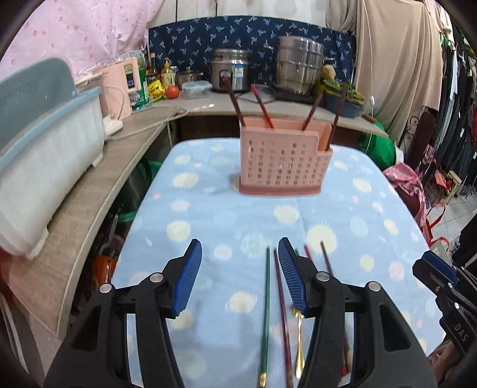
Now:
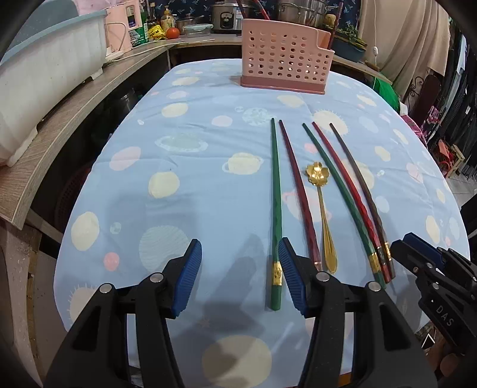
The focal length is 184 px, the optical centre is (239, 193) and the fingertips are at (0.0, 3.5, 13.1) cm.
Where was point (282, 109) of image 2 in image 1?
[277, 229]
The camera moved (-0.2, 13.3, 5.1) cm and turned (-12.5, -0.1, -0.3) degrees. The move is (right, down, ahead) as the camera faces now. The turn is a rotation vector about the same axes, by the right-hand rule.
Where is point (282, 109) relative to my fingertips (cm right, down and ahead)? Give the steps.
In image 1: (277, 229)
Lens distortion: too large to triangulate
Estimated depth ≈ 27.2 cm
Right of the camera ≈ 7.1 cm
Down from the camera ≈ -13.8 cm
Offset = (right, down, depth) − fingertips = (7.1, -13.8, 27.2) − (0.0, 3.5, 13.1) = (7.1, -17.3, 14.1) cm
Between the fingers? no
